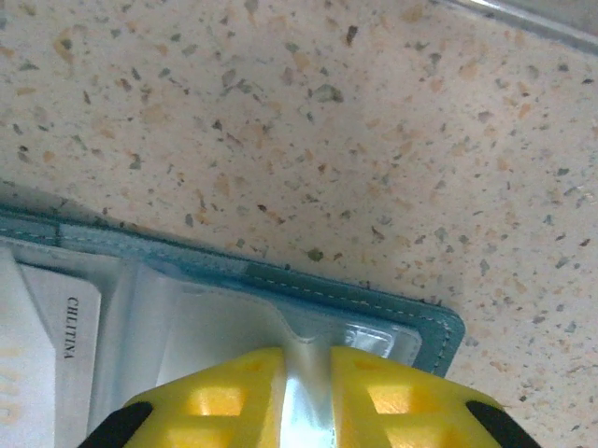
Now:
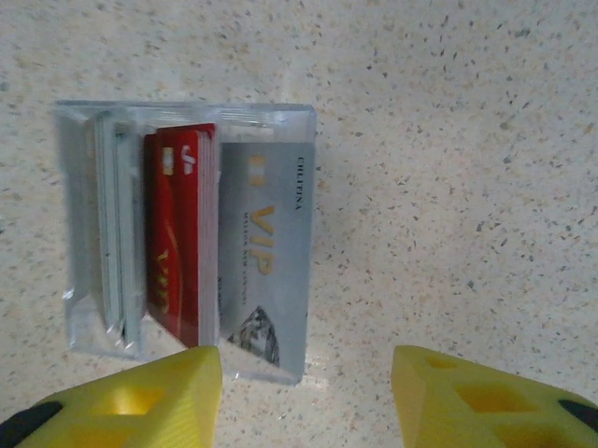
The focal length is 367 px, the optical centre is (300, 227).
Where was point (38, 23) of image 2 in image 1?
out of view
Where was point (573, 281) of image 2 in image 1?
out of view
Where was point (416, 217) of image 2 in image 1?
out of view
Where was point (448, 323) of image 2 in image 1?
out of view
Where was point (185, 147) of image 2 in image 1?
moved
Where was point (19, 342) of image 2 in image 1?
out of view
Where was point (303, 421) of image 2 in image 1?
[573, 336]
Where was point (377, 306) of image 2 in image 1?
out of view
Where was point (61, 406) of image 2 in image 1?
on the gripper
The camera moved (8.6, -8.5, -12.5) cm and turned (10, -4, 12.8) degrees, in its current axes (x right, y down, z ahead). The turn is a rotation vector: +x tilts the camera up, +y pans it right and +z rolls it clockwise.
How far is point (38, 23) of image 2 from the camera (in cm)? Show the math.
In image 1: out of view, so can't triangulate
Depth ≈ 17.4 cm
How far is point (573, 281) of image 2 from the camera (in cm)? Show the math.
In image 1: out of view, so can't triangulate
Depth ≈ 19.9 cm
